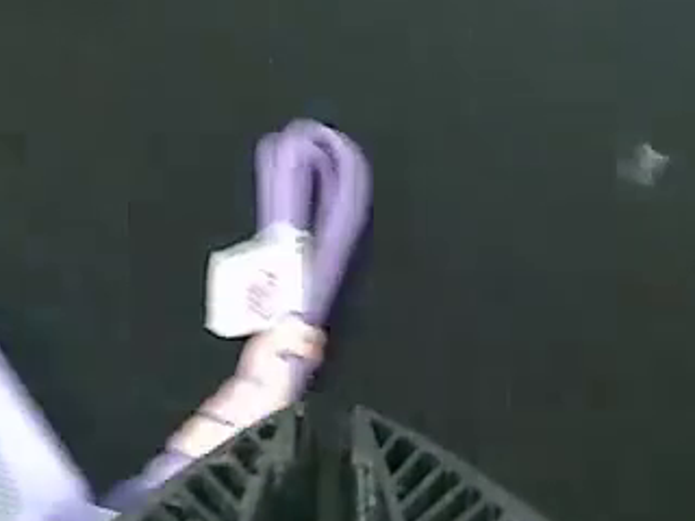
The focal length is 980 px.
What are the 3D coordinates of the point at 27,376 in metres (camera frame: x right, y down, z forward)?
(-0.086, 0.031, 0.270)

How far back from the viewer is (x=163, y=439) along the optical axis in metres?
0.262

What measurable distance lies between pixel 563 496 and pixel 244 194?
13.4 centimetres

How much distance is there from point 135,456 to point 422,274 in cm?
9.9

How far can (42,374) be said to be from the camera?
269mm

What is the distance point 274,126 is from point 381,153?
0.037 m

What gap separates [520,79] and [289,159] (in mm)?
97

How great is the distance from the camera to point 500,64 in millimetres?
362

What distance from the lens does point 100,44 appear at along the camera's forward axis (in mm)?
348

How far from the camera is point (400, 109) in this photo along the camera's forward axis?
342mm

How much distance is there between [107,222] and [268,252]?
49 mm

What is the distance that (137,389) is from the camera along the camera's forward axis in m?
0.268

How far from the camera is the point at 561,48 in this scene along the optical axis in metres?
0.371

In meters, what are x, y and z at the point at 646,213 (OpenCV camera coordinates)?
(0.099, -0.015, 0.322)

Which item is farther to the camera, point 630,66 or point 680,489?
point 630,66

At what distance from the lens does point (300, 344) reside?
27.8 cm

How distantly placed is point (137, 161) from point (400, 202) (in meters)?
0.084

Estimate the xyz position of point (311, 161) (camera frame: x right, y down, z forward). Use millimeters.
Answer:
(-12, -32, 321)

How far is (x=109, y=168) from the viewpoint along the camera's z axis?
0.313 metres
